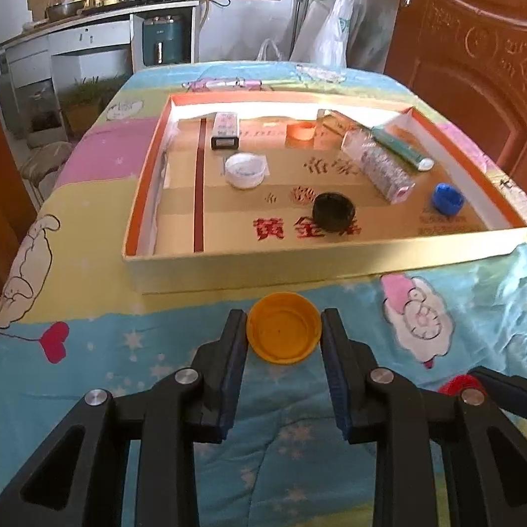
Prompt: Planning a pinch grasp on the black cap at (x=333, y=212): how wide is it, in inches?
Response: 1.2 in

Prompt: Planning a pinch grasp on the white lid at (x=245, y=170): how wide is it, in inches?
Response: 1.3 in

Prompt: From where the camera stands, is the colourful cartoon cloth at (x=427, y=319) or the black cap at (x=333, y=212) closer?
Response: the colourful cartoon cloth

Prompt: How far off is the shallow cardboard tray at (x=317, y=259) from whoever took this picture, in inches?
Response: 6.5 in

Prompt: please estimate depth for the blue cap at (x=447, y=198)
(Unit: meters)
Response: 0.252 m

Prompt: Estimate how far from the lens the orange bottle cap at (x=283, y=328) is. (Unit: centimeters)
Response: 11.9 cm

